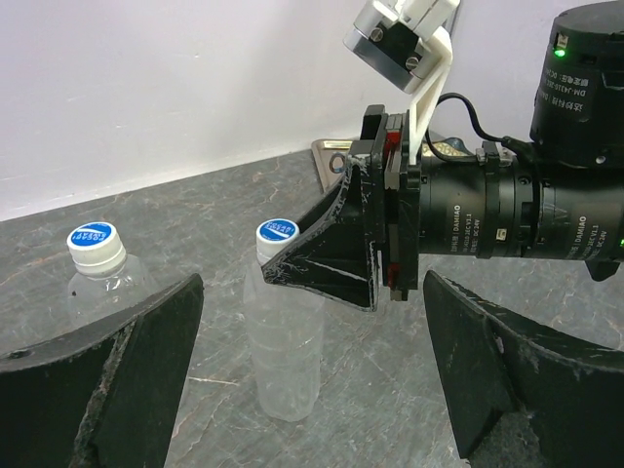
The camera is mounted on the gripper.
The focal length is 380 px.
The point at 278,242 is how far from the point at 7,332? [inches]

Approximately 14.7in

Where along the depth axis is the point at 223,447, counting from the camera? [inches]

Approximately 13.7in

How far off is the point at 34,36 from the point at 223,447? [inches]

Approximately 21.5in

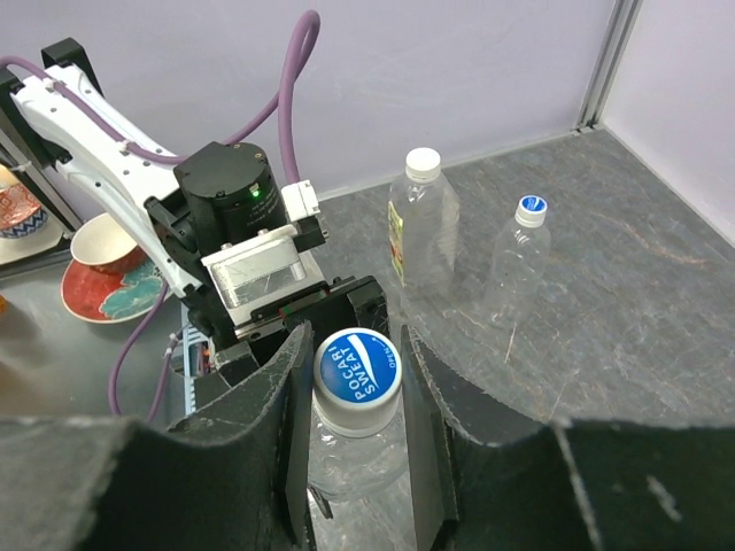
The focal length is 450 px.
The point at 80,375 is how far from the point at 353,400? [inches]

Approximately 26.0in

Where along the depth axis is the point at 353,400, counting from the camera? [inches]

Approximately 5.1in

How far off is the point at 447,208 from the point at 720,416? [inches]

Approximately 16.2in

